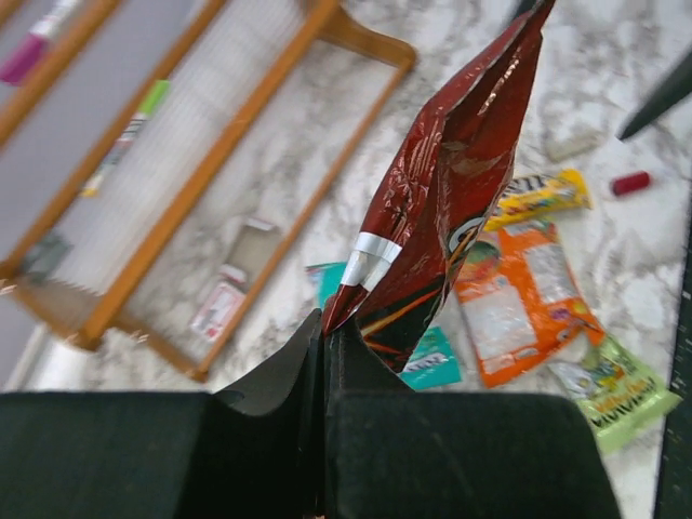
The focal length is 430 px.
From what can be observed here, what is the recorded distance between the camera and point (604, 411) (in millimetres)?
400

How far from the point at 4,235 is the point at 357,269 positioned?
0.461 metres

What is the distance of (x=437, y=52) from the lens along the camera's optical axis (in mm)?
576

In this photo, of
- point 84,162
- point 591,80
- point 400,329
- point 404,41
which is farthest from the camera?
point 404,41

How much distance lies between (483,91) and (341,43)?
1.835ft

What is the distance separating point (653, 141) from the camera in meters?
0.482

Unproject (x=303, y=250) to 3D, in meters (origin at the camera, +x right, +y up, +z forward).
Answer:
(-0.058, 0.019, 0.528)

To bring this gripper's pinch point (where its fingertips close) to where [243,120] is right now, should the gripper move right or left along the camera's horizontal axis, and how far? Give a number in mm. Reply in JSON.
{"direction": "left", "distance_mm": 95}

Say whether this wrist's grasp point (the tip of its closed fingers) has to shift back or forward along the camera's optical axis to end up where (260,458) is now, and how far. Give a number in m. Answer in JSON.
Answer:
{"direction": "back", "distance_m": 0.099}

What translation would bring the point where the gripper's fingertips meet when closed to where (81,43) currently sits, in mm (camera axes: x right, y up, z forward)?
(-178, 171, 140)

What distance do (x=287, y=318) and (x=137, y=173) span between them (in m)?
0.223

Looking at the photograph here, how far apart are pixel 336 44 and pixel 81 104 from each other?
34.9 centimetres

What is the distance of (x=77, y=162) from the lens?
17.54 inches

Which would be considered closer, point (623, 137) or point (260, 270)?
point (623, 137)

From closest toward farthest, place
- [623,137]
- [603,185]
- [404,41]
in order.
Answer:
[623,137], [603,185], [404,41]

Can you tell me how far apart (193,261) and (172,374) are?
145 mm

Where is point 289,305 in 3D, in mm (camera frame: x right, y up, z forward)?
(-73, -48, 510)

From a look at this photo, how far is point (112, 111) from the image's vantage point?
457 mm

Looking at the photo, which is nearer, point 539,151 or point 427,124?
point 427,124

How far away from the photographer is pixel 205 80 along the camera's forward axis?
436 millimetres

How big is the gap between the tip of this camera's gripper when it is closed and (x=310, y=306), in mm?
359

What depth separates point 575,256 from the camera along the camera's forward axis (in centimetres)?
46.1

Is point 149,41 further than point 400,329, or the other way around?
point 149,41

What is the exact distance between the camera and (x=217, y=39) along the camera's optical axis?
0.455 m

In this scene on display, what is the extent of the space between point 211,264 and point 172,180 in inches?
6.42

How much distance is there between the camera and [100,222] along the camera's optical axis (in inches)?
16.13

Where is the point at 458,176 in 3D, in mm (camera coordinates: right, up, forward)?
(33, 26, 126)
